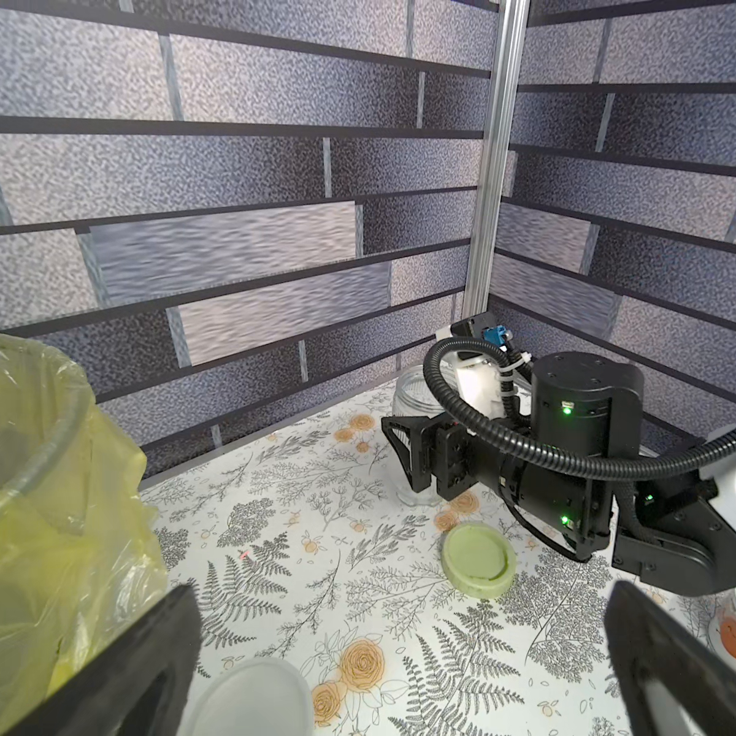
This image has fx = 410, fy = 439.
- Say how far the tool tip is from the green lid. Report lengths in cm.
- about 39.5 cm
